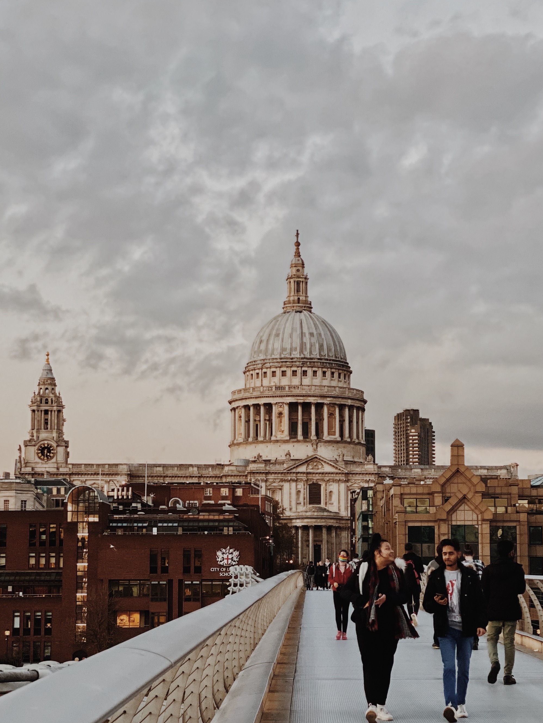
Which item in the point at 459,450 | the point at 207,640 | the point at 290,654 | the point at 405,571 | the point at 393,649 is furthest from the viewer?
the point at 459,450

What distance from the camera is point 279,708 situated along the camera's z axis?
12.5 metres

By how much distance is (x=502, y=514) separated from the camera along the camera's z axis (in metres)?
73.5

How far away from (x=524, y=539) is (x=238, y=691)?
62.5 metres

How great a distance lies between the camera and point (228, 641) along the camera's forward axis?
12.1 meters

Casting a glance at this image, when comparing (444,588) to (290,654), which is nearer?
(444,588)

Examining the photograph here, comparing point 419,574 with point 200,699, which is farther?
point 419,574

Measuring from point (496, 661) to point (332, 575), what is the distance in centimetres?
1752

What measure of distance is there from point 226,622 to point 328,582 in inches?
2202

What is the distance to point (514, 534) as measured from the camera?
7242 centimetres

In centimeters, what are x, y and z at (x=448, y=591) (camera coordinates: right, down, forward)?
(200, 260, 1242)

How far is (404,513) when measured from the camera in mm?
69669

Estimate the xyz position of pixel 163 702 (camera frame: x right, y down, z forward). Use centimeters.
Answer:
(-61, 194, 630)

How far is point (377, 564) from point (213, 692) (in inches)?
89.6

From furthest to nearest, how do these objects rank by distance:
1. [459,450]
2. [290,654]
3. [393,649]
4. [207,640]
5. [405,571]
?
[459,450], [290,654], [405,571], [393,649], [207,640]

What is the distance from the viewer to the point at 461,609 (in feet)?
40.4

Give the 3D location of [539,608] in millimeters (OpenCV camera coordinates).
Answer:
(4915, 4541, 20176)

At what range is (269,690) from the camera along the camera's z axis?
46.6 feet

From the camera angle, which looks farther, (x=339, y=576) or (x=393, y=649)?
(x=339, y=576)

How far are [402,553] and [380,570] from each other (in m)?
50.8

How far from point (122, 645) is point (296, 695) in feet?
29.1

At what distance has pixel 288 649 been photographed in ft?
68.7

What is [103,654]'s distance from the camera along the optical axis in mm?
4967
